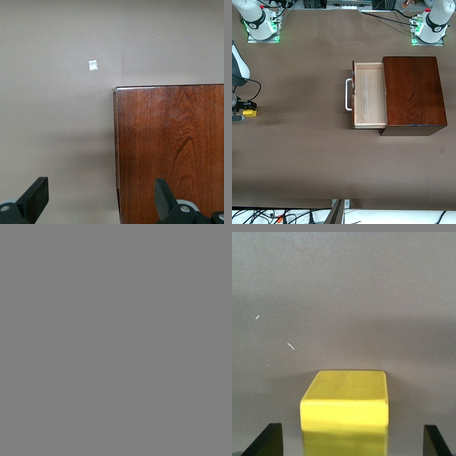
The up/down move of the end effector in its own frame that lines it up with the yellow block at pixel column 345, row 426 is 14 millimetres up.
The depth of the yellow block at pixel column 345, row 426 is 142 millimetres.
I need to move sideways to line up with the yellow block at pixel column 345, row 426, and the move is 4 millimetres to the left.
